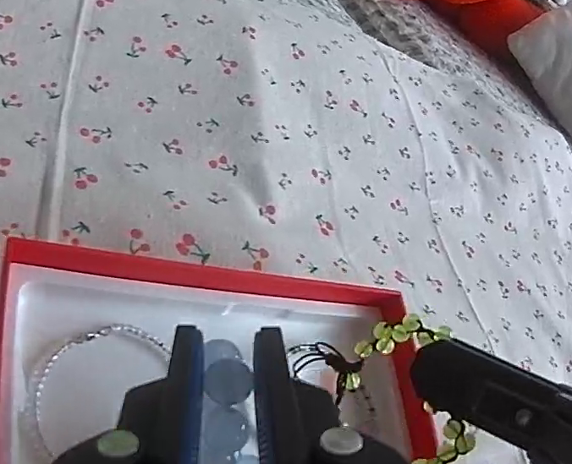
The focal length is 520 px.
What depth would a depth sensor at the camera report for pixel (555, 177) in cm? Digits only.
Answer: 55.4
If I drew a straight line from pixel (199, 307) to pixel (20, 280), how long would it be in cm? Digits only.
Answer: 7.0
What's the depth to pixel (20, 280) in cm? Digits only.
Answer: 16.2
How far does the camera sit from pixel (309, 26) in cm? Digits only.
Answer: 43.3
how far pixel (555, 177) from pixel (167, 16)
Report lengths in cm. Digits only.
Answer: 46.4
